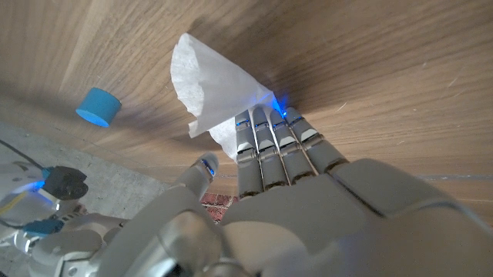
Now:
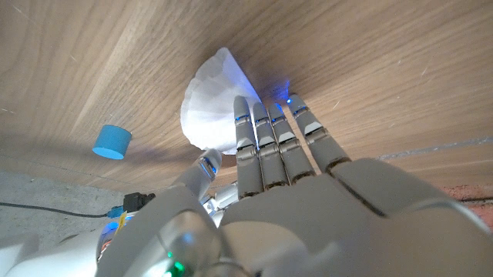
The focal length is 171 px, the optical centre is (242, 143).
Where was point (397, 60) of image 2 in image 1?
[422, 62]
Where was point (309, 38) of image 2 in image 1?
[320, 16]
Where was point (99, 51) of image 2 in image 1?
out of view
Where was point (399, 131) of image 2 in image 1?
[408, 150]
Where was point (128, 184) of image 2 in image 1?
[121, 157]
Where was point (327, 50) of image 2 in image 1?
[340, 35]
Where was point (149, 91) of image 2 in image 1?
[136, 55]
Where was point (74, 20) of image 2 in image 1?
out of view
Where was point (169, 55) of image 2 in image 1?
[157, 11]
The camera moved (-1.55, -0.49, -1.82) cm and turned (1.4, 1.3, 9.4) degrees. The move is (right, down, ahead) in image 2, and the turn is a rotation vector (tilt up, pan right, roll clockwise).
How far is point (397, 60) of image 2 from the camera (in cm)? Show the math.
Match in image 1: (422, 62)
Lens distortion: small, but non-square pixels can throw off triangulation
Depth by eye: about 13.8 cm
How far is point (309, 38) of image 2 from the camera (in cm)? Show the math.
Match in image 1: (320, 16)
Lens distortion: small, but non-square pixels can throw off triangulation
Depth by eye: about 12.5 cm
